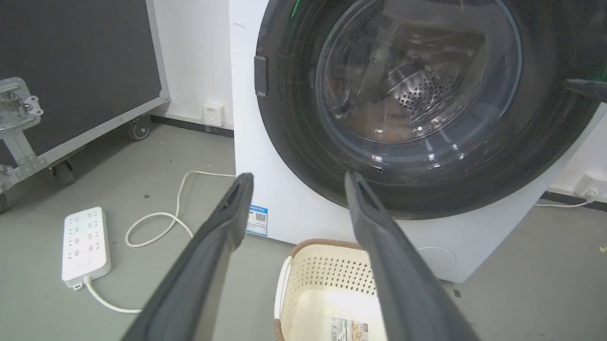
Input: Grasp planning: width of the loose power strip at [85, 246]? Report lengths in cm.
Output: ~11.1 cm
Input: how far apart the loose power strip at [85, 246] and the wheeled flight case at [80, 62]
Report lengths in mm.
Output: ~571 mm
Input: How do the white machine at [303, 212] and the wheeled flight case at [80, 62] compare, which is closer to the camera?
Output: the white machine
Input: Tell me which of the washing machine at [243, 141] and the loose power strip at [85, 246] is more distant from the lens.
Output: the loose power strip
